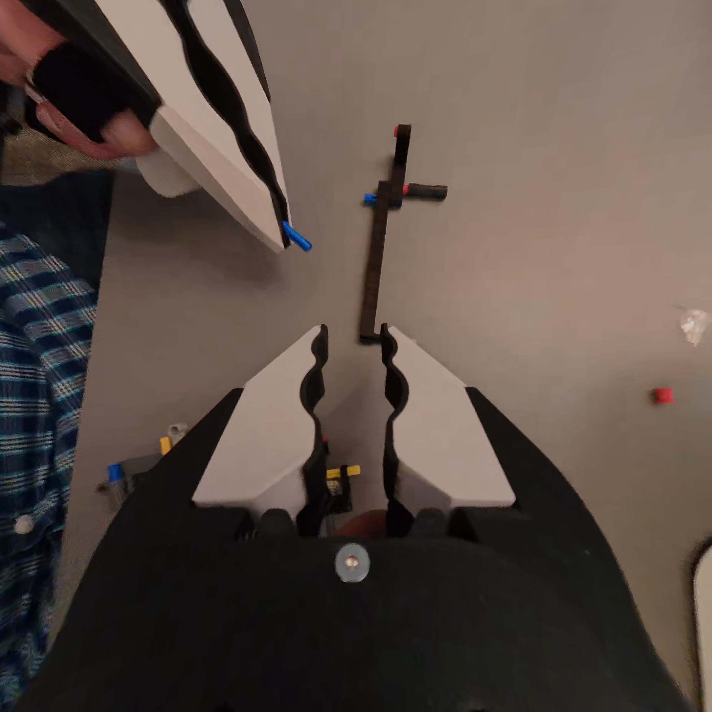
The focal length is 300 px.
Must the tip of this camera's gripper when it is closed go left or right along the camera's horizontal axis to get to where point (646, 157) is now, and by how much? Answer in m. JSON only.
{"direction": "right", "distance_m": 0.181}

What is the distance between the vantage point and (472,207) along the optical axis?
0.189 meters

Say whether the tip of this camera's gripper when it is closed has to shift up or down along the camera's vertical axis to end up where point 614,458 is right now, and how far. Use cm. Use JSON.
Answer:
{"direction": "down", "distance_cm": 7.3}

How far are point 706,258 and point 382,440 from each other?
0.221 metres

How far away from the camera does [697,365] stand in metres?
0.171

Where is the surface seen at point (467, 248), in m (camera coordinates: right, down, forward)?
(0.069, -0.067, 0.186)

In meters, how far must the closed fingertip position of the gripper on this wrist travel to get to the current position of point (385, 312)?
0.038

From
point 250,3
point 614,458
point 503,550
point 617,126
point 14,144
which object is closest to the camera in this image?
point 503,550

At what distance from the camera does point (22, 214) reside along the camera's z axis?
0.213m

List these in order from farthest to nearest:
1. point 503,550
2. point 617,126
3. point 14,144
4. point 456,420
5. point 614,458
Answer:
1. point 14,144
2. point 617,126
3. point 614,458
4. point 456,420
5. point 503,550

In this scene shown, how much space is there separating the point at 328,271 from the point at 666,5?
0.284 m

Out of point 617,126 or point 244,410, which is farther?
point 617,126

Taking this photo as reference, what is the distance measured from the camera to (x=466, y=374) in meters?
0.177

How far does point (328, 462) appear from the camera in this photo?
17.5 centimetres

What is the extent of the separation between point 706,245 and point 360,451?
240 millimetres

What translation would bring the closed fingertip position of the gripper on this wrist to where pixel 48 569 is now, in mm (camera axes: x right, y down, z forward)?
(-181, 140, 23)

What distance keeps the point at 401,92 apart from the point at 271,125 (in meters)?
0.113

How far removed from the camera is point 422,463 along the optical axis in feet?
0.231

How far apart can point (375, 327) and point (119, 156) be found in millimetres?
172

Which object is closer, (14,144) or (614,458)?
(614,458)

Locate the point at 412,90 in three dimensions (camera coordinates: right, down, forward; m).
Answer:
(0.038, -0.178, 0.200)

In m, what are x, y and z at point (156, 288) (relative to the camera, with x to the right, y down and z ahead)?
(-0.128, -0.043, 0.192)

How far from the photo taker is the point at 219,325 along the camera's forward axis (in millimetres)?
188

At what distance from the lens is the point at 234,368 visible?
0.603 ft

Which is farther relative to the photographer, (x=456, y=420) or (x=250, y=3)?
(x=250, y=3)

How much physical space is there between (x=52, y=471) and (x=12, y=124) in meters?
1.510

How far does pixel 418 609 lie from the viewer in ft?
0.145
